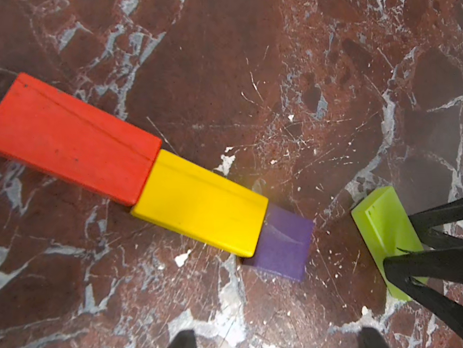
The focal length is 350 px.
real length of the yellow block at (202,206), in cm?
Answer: 5.9 centimetres
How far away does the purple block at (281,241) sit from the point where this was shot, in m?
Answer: 0.181 metres
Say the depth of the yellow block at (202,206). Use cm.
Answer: 16.5 centimetres
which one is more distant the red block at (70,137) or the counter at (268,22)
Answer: the counter
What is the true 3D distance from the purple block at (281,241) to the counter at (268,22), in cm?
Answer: 12.7 centimetres
